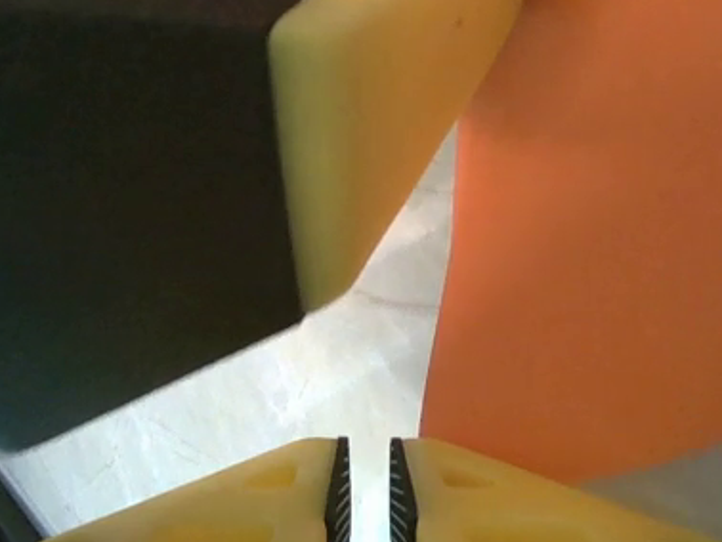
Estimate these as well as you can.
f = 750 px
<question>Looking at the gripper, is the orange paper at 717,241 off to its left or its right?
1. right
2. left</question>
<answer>1.</answer>
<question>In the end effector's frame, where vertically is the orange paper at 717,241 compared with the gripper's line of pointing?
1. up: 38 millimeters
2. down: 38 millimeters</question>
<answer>1.</answer>
